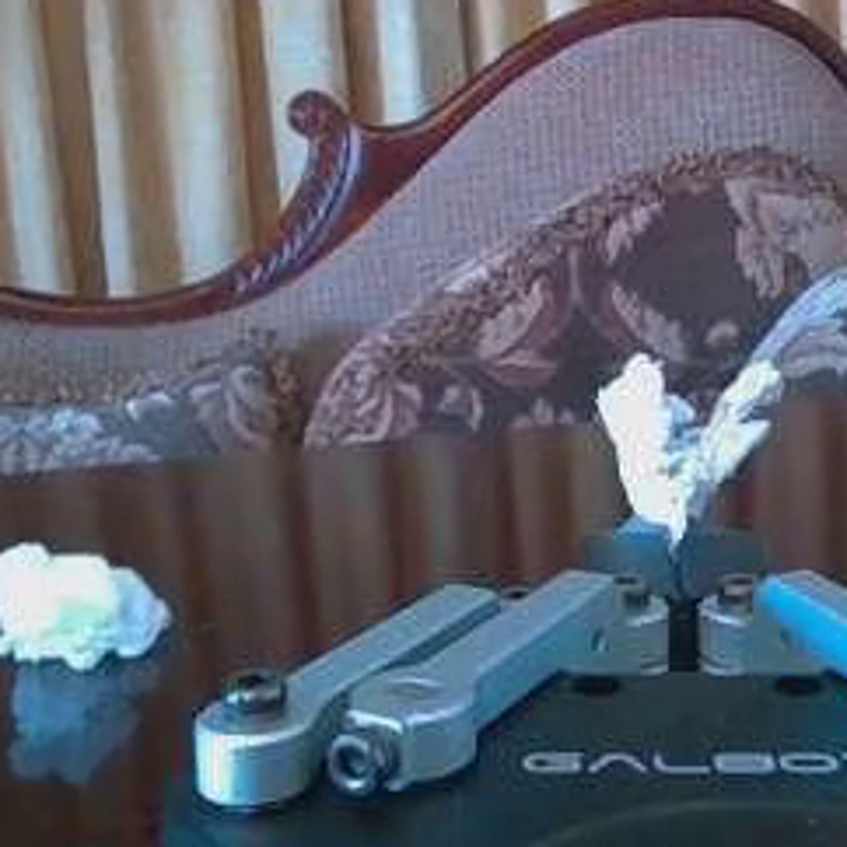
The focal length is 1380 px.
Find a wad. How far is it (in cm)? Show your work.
Location: (71, 603)
Edge pixels: (70, 666), (82, 555)
Size in pixels = √((82 - 70)² + (666 - 555)²) = 112 px
True size ≈ 3.9 cm
Distance from the camera = focal length · true size / size in pixels = 1380 · 3.9 / 112 = 48.1 cm
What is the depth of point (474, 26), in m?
2.450
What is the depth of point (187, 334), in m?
1.844
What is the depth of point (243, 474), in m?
0.701
